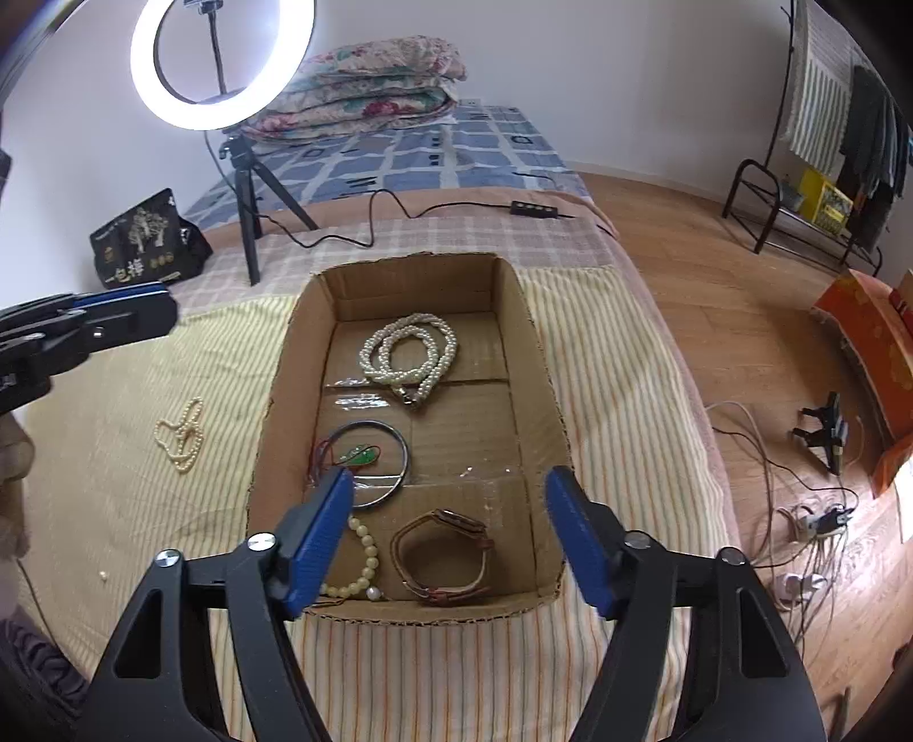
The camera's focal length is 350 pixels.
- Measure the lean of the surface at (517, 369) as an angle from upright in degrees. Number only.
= 13
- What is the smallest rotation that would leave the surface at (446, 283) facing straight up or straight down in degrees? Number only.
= 78
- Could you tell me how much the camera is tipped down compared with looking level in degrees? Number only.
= 53
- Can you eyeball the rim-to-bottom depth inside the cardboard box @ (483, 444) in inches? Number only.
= 2.2
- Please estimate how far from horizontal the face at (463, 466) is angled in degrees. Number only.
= 2
